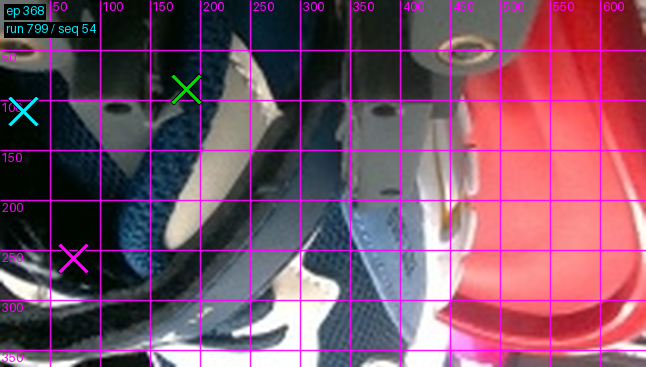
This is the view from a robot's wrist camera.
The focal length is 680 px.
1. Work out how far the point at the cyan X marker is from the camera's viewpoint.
0.131 m
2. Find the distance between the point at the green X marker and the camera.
0.086 m
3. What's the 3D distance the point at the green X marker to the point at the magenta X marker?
0.056 m
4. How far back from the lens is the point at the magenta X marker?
0.126 m
